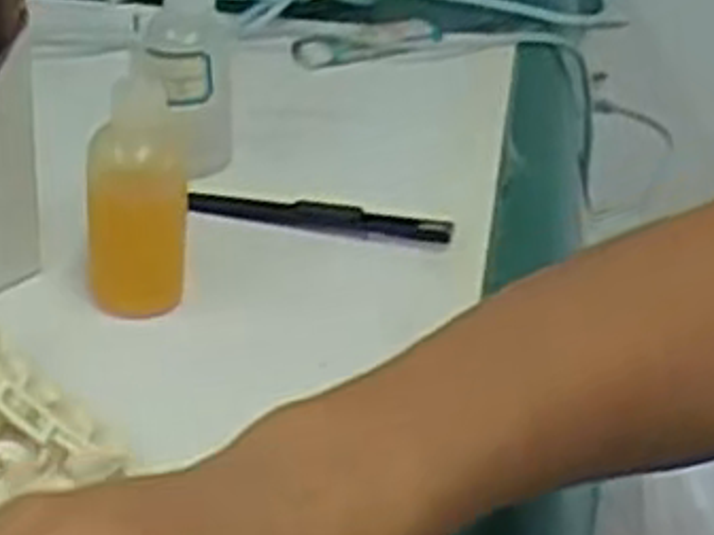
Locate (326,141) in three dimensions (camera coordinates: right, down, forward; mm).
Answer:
(-16, -61, 664)

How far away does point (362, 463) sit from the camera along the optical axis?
327 mm

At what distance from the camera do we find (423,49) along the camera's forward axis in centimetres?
74.1

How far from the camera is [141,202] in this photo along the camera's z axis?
48.0cm

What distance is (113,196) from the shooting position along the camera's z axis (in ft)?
1.55

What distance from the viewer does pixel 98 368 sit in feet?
1.73

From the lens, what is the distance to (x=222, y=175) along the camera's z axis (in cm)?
60.6

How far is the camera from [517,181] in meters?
0.61

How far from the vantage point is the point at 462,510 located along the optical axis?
337 mm

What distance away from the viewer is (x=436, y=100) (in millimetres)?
714

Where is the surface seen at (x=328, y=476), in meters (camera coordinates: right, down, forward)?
(-0.007, 0.049, 0.321)
